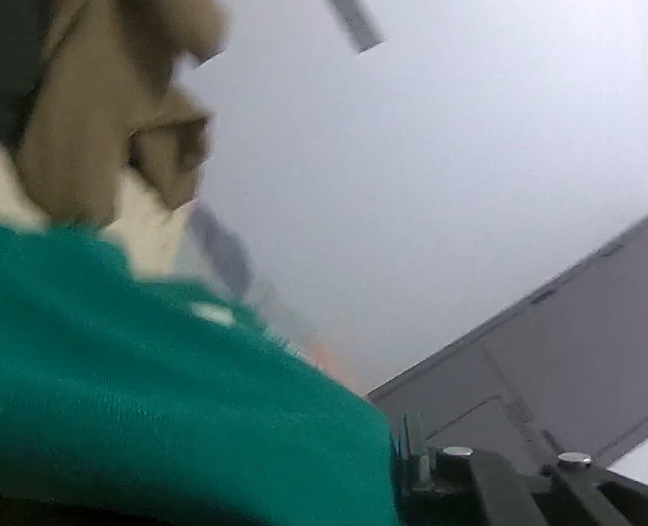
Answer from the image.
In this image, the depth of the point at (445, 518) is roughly 0.3 ft.
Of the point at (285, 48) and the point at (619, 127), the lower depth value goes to the point at (285, 48).
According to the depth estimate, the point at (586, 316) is 6.5 ft from the camera.
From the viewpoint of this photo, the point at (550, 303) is 7.1 ft away.
